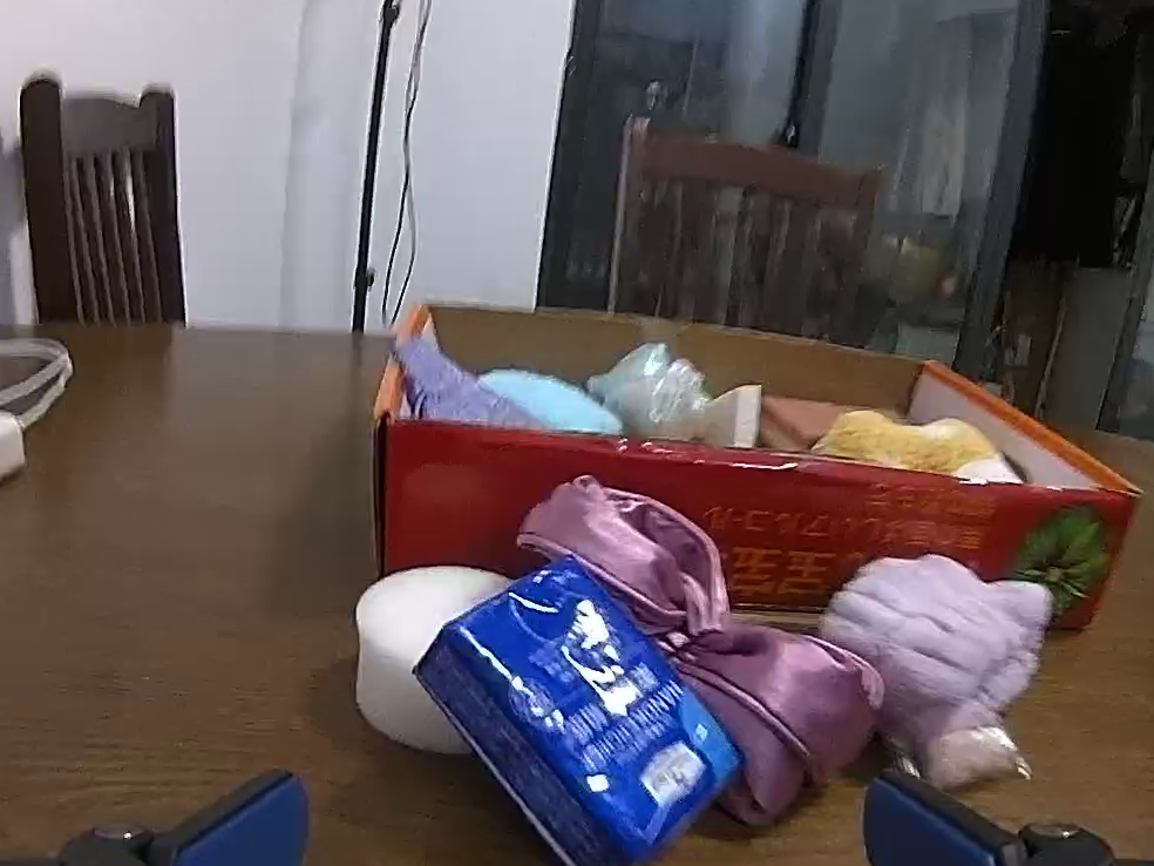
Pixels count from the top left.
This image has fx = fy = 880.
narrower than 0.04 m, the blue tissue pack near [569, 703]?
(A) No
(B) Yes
(A)
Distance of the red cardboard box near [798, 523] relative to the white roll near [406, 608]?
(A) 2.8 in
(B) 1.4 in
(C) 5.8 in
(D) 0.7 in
(C)
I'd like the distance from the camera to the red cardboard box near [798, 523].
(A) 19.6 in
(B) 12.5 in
(B)
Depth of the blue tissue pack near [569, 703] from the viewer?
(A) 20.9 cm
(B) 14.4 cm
(A)
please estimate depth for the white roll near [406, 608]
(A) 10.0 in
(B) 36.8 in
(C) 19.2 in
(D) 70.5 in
(A)
